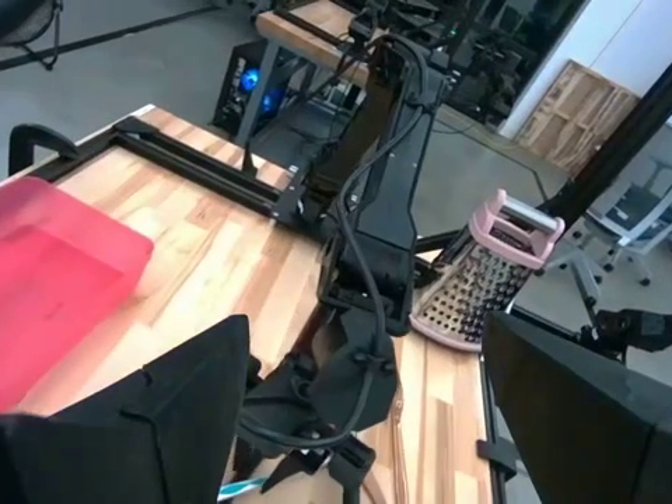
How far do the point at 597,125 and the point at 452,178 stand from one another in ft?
7.669

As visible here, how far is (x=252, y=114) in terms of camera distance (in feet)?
7.142

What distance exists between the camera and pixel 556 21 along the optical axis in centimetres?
473.3

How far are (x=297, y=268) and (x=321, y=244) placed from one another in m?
0.094

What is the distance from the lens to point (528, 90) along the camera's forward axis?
5090 mm

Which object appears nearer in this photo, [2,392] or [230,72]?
[2,392]

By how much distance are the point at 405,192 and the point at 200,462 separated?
1.199ft

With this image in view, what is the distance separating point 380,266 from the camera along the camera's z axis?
387 millimetres

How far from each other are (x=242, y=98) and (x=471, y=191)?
205.7 cm

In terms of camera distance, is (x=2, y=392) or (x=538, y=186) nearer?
(x=2, y=392)

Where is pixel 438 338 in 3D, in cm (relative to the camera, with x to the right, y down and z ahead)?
(16.7, 14.0, 73.6)

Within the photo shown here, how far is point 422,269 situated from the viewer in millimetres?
853

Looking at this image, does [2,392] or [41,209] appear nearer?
[2,392]

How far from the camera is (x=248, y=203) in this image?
2.706 feet

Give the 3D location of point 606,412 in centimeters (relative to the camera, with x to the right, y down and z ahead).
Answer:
(4.0, 2.4, 6.7)

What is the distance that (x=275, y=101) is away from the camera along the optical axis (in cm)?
274.6

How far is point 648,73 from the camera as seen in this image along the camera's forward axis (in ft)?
14.806
